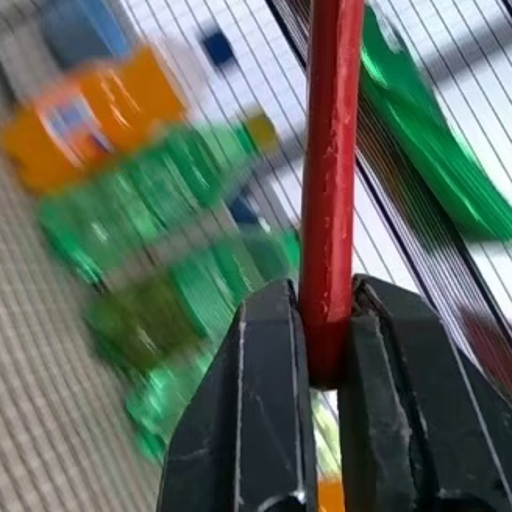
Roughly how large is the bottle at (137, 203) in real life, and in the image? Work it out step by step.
Real size ≈ 16.8 cm
Opposite edges: (53, 249), (273, 130)
Apparent size = sqrt((273 - 53)^2 + (249 - 130)^2) = 250 px
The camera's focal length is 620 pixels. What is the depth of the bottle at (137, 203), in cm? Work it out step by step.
Depth = focal length * real size / apparent size = 620 * 16.8 / 250 = 41.7 cm
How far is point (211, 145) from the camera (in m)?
0.405
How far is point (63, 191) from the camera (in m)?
0.411
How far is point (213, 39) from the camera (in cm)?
42.7
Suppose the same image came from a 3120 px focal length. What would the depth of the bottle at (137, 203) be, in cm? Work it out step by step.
Depth = focal length * real size / apparent size = 3120 * 16.8 / 250 = 209.7 cm
